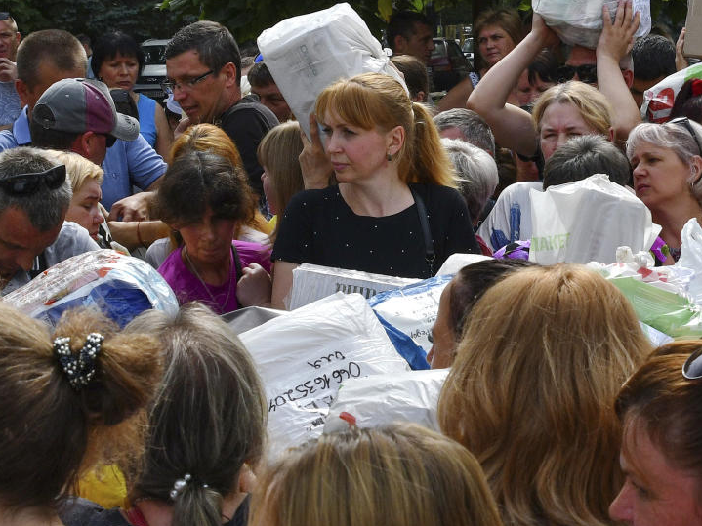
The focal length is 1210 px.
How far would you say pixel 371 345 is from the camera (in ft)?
10.2

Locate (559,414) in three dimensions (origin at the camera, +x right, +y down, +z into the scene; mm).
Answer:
(393, 285, 2281)

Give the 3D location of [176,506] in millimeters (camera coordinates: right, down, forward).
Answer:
(-338, 471, 2346)

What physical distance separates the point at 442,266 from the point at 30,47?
3.27 m

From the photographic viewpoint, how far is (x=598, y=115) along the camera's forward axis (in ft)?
16.9

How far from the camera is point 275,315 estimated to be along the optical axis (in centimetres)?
350

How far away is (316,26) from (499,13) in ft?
9.70

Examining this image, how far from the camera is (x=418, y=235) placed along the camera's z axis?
13.1 ft

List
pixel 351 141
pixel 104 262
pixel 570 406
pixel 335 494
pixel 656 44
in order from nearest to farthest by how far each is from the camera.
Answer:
pixel 335 494 → pixel 570 406 → pixel 104 262 → pixel 351 141 → pixel 656 44

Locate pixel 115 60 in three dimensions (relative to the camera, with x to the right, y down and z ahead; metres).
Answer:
(-1.46, -1.25, 7.47)

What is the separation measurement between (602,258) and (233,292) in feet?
4.15

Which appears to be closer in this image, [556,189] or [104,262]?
[104,262]

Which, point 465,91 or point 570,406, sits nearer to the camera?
point 570,406

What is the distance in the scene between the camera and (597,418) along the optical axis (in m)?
2.29

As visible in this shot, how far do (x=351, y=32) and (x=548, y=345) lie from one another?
246 centimetres

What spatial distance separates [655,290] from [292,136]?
183 centimetres

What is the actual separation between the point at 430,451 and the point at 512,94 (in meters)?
5.50

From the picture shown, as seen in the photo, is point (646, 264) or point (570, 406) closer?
point (570, 406)

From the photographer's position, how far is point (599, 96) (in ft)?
17.2

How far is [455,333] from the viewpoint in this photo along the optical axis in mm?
2957

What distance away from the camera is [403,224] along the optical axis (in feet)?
13.1

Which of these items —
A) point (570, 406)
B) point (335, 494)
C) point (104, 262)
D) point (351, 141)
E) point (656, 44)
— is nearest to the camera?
point (335, 494)

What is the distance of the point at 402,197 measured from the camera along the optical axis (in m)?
4.07
